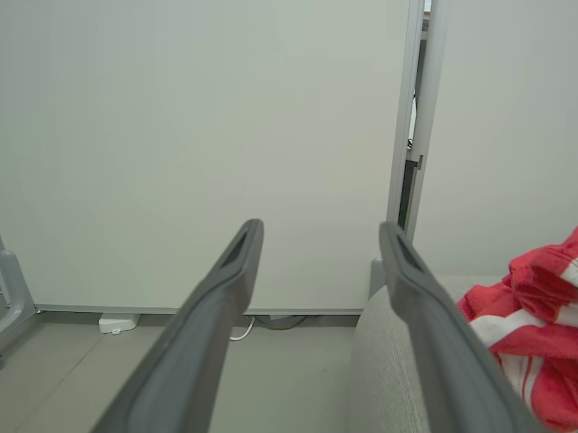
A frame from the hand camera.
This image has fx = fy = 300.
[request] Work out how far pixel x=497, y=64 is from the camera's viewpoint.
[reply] Looks like 53.9cm.
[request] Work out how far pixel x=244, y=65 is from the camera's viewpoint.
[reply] Looks like 59.4cm.
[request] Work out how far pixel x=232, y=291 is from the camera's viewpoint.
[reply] Looks like 8.3cm.
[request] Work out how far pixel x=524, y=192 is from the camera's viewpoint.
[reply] Looks like 62.7cm.
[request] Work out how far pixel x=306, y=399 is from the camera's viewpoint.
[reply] Looks like 64.0cm.
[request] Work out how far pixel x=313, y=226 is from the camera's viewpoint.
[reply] Looks like 71.0cm.
